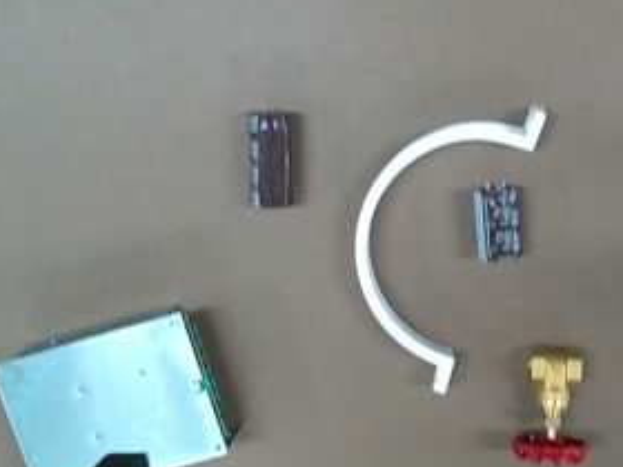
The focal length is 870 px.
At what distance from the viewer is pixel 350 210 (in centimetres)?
58.4

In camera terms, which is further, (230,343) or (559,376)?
(230,343)

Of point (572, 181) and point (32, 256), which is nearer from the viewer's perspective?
point (572, 181)

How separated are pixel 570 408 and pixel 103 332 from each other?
31.7 cm

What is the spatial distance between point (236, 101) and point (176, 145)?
5.0 cm

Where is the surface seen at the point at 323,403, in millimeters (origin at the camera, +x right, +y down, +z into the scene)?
(10, 117, 612)

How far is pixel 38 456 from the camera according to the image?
1.986ft

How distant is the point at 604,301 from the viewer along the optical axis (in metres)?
0.570

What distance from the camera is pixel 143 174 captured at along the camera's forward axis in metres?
0.599

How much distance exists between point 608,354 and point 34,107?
420mm

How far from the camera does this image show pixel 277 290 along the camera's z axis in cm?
60.2

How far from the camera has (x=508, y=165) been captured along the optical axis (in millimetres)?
563

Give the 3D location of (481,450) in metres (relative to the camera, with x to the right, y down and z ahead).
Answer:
(0.120, 0.152, 0.602)

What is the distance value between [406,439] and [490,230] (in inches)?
6.52

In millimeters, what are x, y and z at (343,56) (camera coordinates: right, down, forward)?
(22, -116, 565)

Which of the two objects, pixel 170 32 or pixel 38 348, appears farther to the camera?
pixel 38 348

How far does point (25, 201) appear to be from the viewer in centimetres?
61.4

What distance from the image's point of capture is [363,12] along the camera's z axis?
21.96 inches

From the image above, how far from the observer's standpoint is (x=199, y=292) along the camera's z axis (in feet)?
2.000

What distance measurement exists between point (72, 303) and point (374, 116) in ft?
0.795

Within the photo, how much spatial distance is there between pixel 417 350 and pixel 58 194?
260 millimetres
